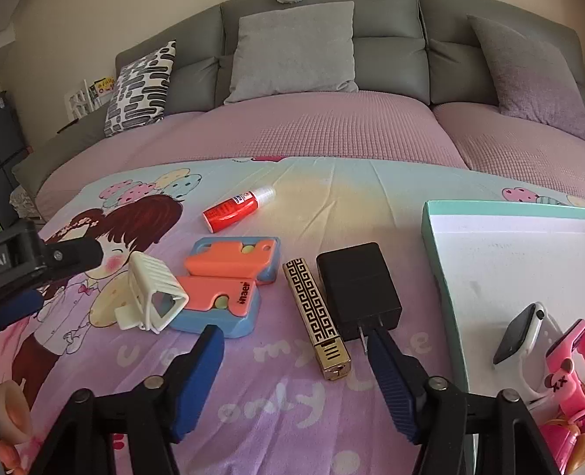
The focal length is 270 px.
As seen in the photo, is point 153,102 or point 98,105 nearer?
point 153,102

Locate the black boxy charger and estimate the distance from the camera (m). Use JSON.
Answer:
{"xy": [357, 288], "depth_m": 0.147}

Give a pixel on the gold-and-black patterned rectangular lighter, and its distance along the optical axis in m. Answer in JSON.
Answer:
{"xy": [316, 318], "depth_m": 0.145}

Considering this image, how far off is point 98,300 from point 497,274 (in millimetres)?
346

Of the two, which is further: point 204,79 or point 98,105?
point 98,105

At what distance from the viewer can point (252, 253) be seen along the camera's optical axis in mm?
191

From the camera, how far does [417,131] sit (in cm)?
41.3

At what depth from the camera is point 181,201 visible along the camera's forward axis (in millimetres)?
302

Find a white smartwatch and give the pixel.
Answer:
(524,339)

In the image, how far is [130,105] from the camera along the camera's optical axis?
85.7 cm

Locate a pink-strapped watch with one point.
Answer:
(578, 365)

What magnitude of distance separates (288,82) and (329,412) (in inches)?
30.72

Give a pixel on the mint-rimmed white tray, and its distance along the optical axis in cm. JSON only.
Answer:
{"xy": [506, 208], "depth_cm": 17.4}

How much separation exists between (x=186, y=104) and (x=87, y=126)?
27.23 inches

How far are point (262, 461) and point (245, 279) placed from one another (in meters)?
0.12

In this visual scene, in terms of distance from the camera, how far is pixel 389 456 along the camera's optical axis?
92 mm

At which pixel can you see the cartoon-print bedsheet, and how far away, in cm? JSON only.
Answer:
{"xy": [288, 439], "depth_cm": 10.9}

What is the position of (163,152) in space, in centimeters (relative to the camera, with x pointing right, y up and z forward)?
(-27.9, 19.1, 52.0)

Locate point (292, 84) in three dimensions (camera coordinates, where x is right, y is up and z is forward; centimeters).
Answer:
(0.0, 44.0, 68.2)

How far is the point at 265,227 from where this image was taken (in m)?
0.24

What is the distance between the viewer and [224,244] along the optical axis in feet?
0.66

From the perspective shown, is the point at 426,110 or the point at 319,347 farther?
the point at 426,110

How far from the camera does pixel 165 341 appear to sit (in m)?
0.16
